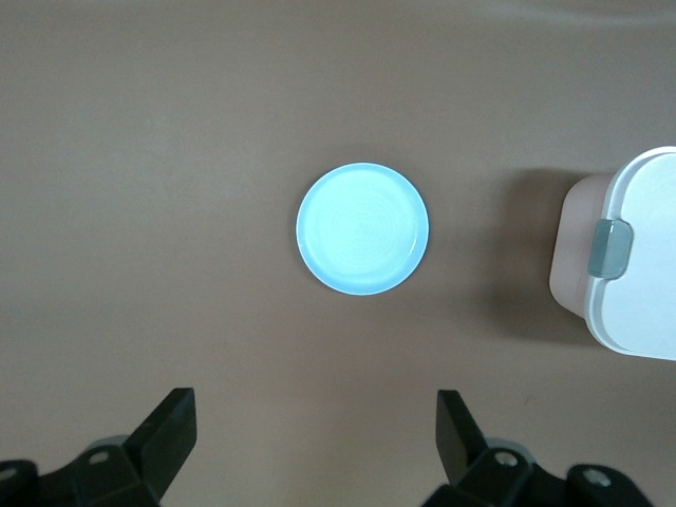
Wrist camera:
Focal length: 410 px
Euclidean distance the box at (634,306) to the blue plate at (361,228): 34.3 centimetres
extra depth of the blue plate at (361,228) over the box at (634,306): 13.1 centimetres
pixel (657,123) observed depth: 58.5 centimetres
